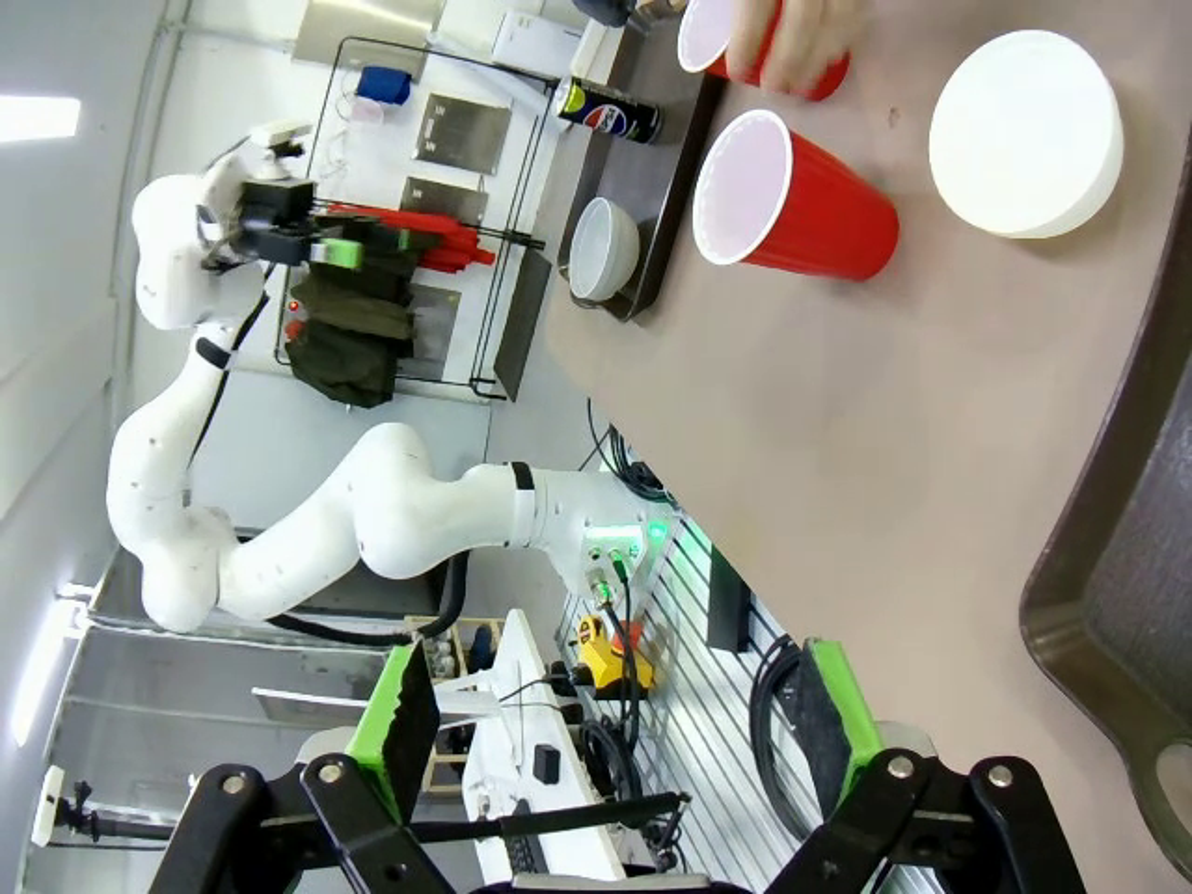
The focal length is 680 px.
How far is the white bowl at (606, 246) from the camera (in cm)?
72.9
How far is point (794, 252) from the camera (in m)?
0.363
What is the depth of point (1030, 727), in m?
0.268
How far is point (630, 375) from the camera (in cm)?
71.8
